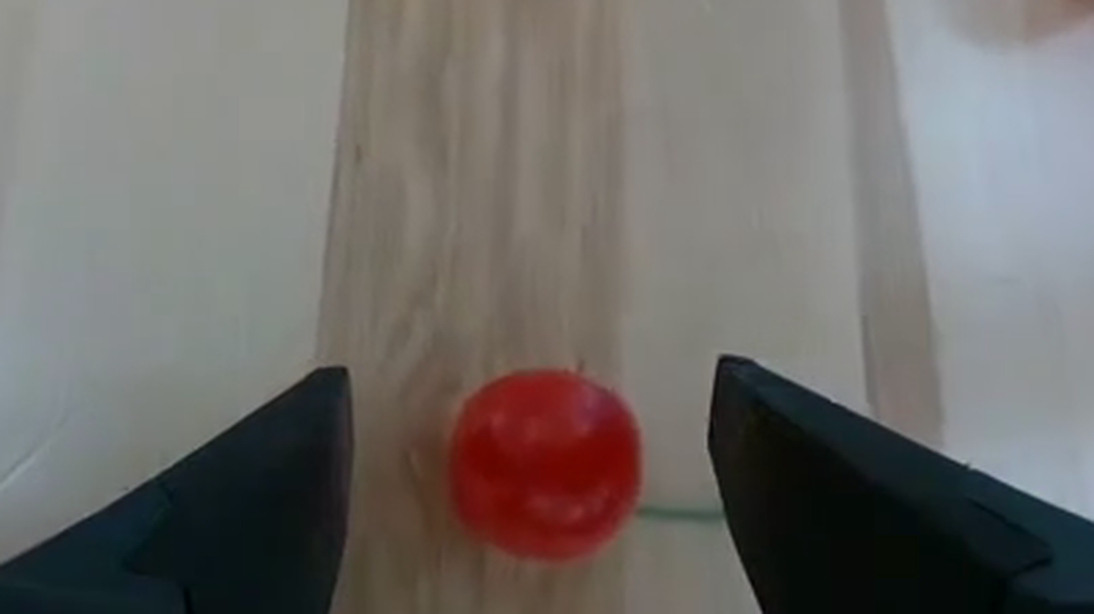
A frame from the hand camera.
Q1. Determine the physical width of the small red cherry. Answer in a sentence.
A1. I'd say 2.4 cm.

